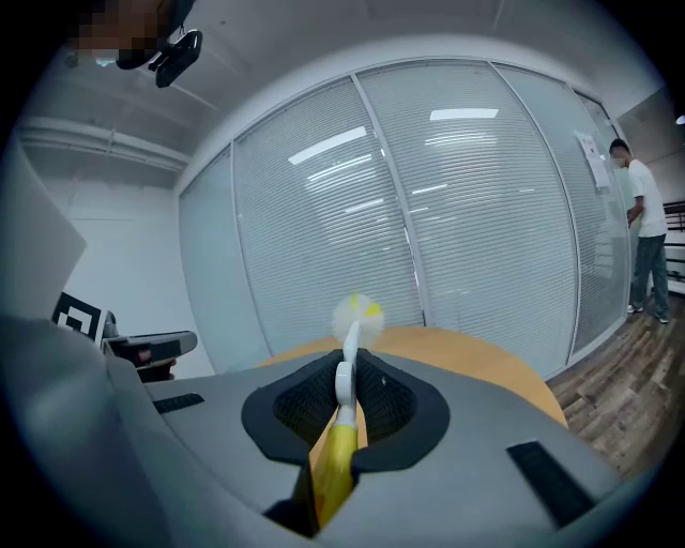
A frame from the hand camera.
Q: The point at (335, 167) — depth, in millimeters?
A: 815mm
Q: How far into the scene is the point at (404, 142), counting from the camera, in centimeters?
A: 70.7cm
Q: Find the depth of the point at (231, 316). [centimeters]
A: 112.8cm
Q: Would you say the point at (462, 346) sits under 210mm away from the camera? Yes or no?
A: no
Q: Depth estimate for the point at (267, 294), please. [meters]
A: 1.004m
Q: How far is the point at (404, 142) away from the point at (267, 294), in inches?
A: 48.1in
